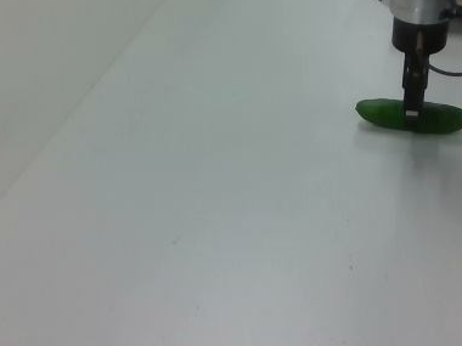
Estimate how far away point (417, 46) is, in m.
1.024
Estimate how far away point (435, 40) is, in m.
1.018
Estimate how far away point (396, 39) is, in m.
1.043
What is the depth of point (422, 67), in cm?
103.9
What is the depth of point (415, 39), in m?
1.020
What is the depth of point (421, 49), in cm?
102.5
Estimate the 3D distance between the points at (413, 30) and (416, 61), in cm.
4.8
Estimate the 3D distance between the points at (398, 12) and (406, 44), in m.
0.050
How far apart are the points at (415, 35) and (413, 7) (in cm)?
4.7
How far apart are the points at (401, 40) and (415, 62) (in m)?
0.037
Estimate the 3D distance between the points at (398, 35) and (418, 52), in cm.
3.7
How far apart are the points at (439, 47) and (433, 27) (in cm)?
3.6
